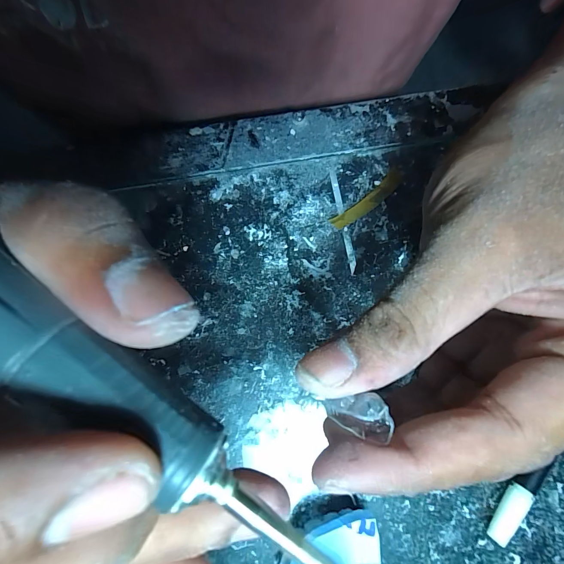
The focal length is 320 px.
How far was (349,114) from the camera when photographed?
0.628 ft

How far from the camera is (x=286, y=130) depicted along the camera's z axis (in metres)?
0.19

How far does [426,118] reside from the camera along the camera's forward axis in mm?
191

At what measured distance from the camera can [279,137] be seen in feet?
0.62

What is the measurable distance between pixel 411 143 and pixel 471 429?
0.537ft

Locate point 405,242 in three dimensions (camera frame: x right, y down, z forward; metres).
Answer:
(0.067, -0.022, 0.173)

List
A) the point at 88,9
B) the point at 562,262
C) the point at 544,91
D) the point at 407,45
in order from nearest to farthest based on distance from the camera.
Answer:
1. the point at 562,262
2. the point at 544,91
3. the point at 88,9
4. the point at 407,45

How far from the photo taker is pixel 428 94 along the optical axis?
0.19m

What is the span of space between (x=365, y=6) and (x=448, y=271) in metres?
0.18

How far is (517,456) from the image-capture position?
0.07 metres

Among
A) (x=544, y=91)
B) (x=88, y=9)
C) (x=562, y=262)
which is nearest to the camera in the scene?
(x=562, y=262)

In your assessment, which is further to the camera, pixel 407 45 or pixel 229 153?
pixel 407 45

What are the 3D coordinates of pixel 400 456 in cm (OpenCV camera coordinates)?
(2.9, 4.2, 7.7)

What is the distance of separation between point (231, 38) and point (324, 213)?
0.11 m

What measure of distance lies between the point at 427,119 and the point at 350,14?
0.07 m

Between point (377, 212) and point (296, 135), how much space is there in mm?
67

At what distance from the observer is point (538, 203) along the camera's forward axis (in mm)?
85

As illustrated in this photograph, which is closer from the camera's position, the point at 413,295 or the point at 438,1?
the point at 413,295

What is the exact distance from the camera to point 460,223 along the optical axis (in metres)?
0.09

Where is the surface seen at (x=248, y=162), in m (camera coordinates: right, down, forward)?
(-0.019, -0.070, 0.186)

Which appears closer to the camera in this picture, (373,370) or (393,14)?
(373,370)

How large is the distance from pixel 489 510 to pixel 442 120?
8.09 inches

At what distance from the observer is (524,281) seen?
0.09 meters
